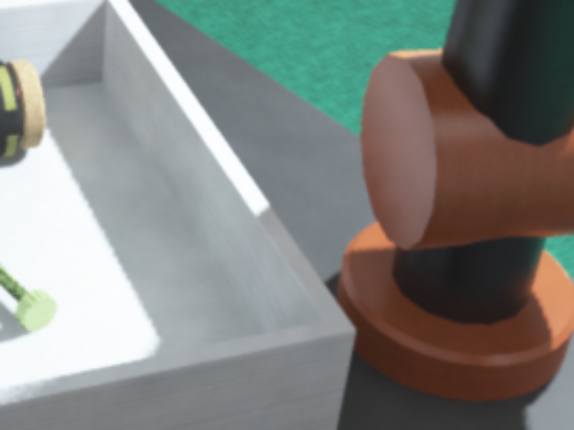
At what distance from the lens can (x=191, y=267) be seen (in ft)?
2.863

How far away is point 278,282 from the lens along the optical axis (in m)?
0.790

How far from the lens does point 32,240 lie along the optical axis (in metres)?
0.875

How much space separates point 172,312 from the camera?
838mm

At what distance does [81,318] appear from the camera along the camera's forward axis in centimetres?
82.3

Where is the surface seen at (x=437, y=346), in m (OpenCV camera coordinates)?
(0.083, 0.073, 0.795)

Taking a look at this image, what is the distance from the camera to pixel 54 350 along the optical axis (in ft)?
2.620

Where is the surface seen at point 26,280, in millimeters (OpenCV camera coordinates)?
(-157, 40, 843)

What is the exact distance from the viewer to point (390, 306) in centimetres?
81.8

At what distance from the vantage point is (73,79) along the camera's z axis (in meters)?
1.019

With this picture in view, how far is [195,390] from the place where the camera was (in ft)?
2.336
